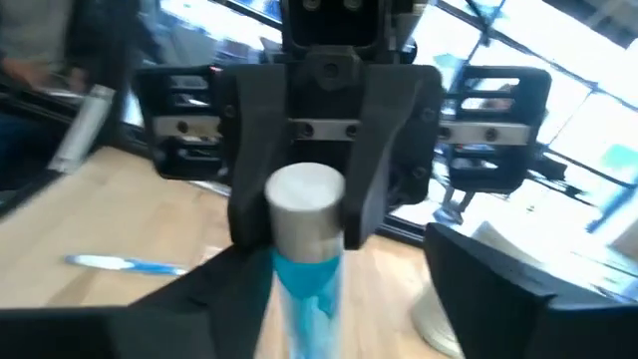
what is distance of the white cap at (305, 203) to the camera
0.081 metres

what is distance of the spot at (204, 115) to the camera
0.152 metres

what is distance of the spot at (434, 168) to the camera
0.138 metres

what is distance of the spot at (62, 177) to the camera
0.470 metres

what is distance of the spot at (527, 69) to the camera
0.130 metres

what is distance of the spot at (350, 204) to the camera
0.082 metres

